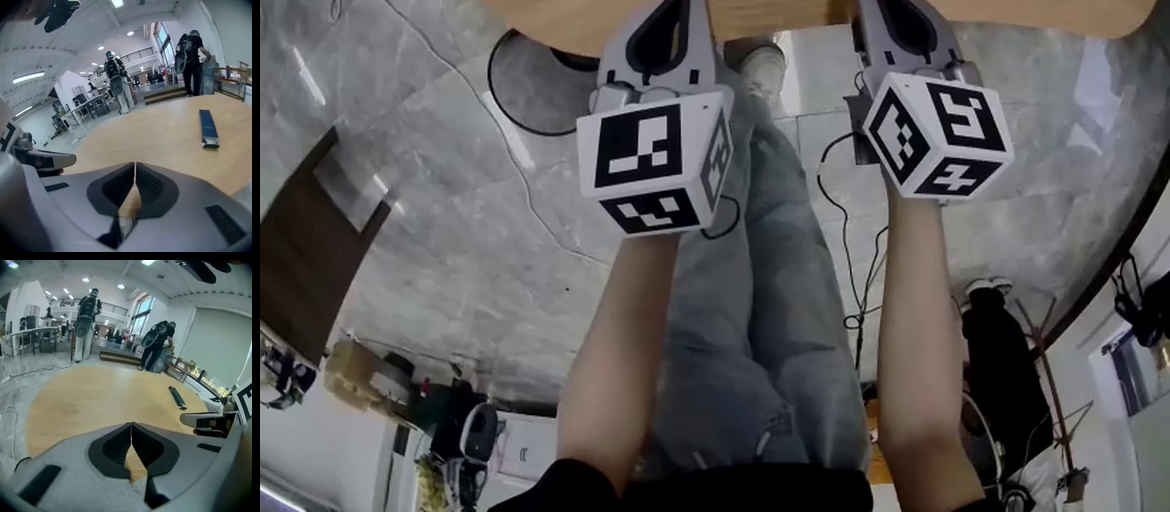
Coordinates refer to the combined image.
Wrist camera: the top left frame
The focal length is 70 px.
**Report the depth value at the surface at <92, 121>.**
Maybe 275.7 centimetres.

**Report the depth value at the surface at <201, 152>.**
Maybe 11.9 centimetres.

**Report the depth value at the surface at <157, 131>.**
Maybe 24.8 centimetres.

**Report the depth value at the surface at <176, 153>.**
Maybe 15.1 centimetres.

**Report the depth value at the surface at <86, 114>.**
Maybe 337.8 centimetres.

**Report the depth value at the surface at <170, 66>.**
Maybe 186.0 centimetres.

